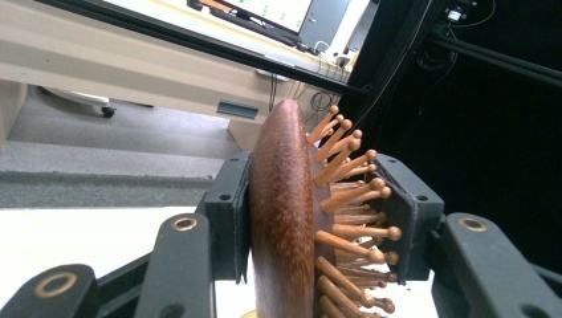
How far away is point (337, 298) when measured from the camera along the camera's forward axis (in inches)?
3.27

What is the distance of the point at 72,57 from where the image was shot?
1.007 metres

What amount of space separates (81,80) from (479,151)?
1.539m

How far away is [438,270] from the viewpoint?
7.7cm

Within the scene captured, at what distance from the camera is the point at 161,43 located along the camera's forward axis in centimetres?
109.2

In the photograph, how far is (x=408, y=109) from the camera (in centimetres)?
134.9

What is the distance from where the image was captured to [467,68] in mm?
1159

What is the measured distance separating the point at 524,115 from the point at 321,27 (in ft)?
13.242

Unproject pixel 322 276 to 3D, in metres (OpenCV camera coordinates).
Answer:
(0.013, 0.036, 0.087)

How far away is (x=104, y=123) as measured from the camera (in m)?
1.507

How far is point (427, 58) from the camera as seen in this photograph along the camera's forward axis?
49.11 inches

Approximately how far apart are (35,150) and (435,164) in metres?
1.686

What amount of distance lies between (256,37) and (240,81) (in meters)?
0.204

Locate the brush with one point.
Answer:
(285,219)

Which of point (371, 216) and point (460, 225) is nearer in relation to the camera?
point (460, 225)

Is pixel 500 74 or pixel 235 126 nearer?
pixel 500 74

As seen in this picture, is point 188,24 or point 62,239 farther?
point 188,24

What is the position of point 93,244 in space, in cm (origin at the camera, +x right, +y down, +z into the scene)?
(-18.3, 8.4, 27.9)
